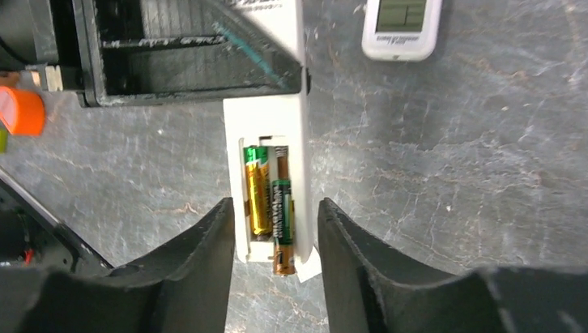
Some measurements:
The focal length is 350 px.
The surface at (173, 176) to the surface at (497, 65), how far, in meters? Estimated: 0.285 m.
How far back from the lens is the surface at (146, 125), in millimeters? That's 353 mm.
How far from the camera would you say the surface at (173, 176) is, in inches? It's 13.4 in away.
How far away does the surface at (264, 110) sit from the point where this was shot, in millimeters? Close to 153 mm.
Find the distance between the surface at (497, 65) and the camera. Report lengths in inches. Looks like 9.3 in.
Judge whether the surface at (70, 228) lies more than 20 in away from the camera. no
